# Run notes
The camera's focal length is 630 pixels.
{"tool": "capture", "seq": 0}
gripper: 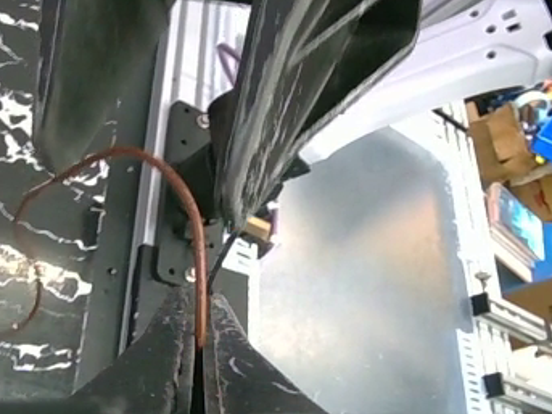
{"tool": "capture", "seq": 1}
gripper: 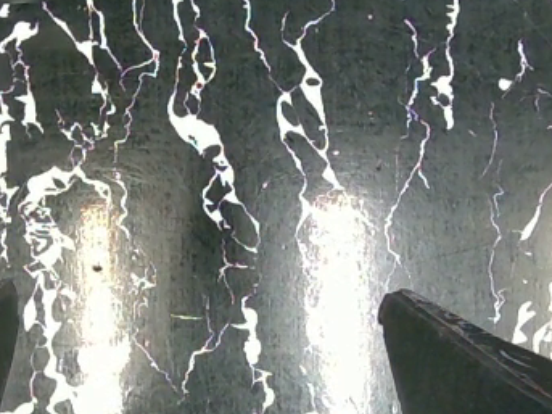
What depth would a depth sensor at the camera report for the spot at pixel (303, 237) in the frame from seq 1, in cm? approximately 32.2 centimetres
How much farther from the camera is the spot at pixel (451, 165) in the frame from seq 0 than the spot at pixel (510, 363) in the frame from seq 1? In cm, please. 89.1 centimetres
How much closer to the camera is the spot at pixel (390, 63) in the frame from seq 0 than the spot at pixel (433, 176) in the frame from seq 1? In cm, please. 15.5 centimetres
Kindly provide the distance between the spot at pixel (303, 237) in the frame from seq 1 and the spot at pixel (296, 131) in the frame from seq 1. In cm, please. approximately 5.4 centimetres
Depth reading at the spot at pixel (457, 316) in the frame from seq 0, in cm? approximately 84.8 centimetres
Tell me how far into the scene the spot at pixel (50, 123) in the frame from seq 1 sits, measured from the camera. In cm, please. approximately 31.1 centimetres
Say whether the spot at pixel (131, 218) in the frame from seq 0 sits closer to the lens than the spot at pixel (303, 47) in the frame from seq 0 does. no
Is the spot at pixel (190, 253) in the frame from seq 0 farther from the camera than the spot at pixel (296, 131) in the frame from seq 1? yes
